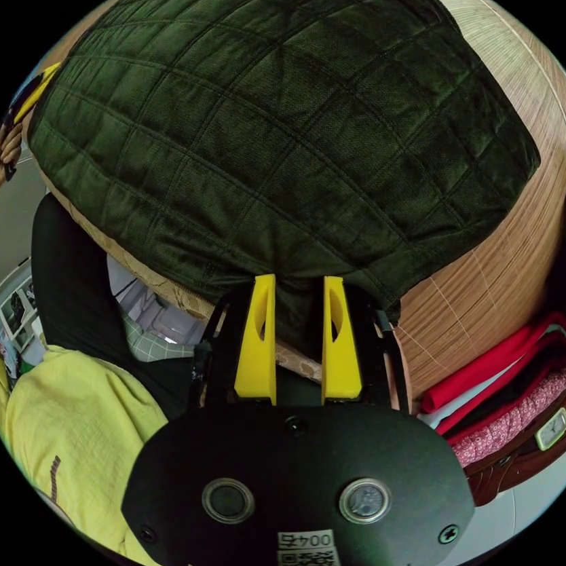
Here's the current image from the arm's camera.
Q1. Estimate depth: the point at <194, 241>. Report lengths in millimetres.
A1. around 147 millimetres

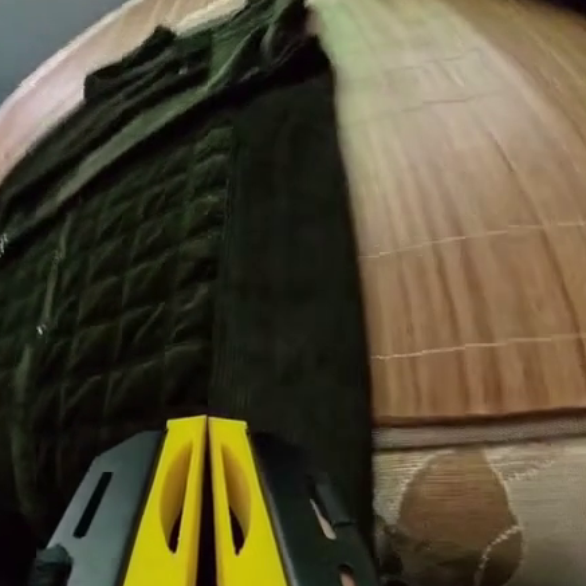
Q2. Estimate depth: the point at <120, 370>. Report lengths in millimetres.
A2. around 291 millimetres

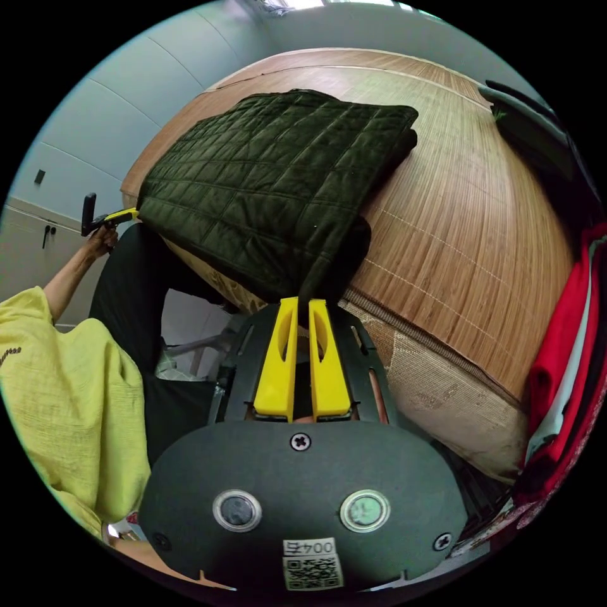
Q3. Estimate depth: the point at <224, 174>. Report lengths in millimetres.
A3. around 236 millimetres

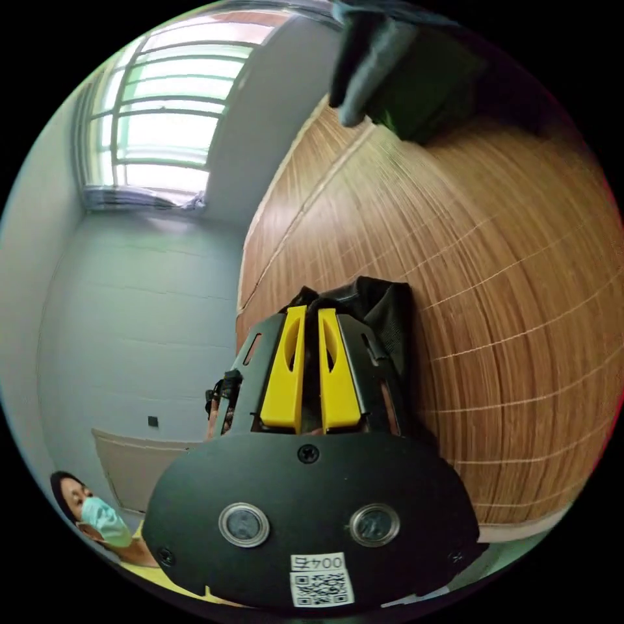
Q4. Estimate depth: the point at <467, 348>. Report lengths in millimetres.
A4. around 191 millimetres

